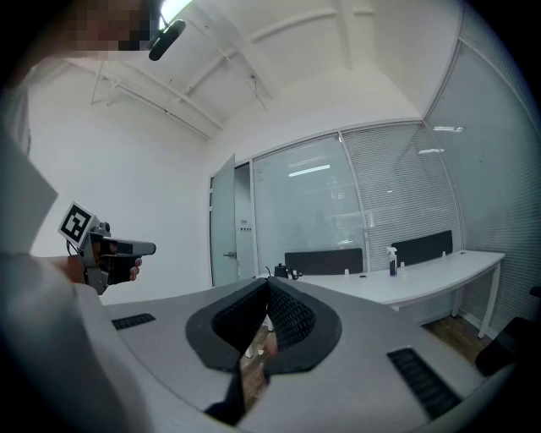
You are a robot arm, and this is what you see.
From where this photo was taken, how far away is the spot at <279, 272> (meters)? 1.07 m
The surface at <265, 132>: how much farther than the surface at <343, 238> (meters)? 0.61 m
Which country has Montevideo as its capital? Uruguay
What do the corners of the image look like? Dark and rounded off
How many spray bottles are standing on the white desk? There is one spray bottle on the desk.
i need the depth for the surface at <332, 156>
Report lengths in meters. 1.33 m
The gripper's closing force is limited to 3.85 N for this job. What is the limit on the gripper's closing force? The closing force is limited to 3.85 N.
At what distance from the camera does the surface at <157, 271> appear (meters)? 1.35 m
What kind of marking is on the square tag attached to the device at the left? It has a black and white block pattern, like a fiducial marker.
